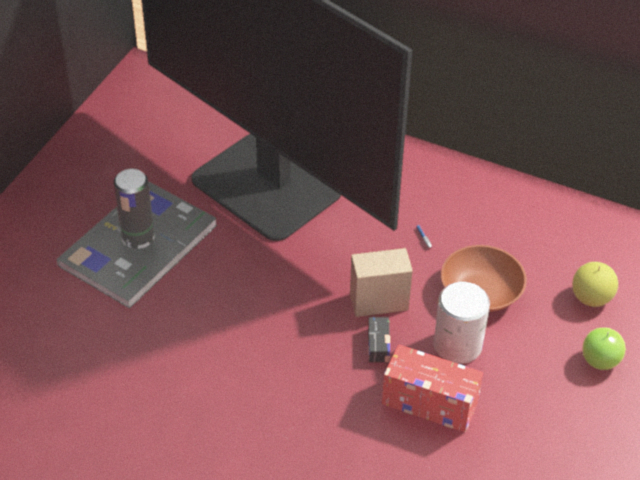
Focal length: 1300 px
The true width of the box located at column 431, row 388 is 0.09 meters.
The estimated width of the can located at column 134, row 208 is 0.05 meters.
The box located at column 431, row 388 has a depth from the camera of 1.84 meters.
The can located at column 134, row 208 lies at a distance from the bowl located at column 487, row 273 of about 0.57 meters.
